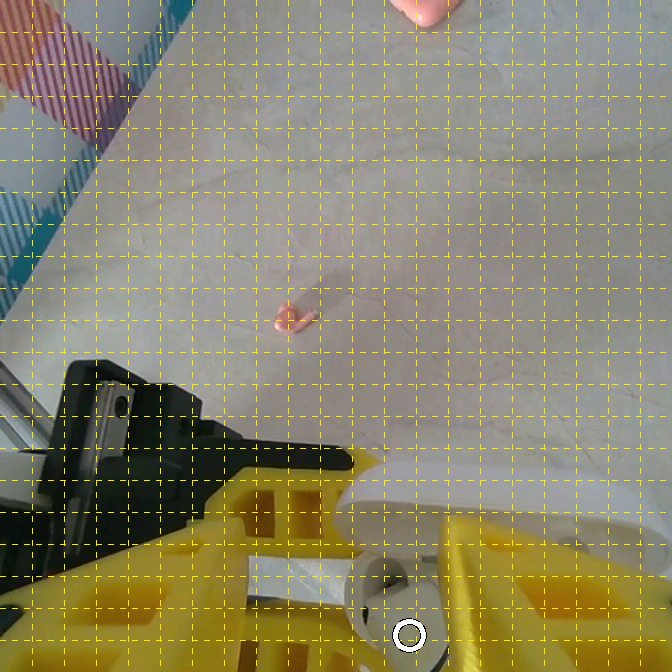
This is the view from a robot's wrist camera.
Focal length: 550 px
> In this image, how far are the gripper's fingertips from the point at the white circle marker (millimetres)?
28 mm
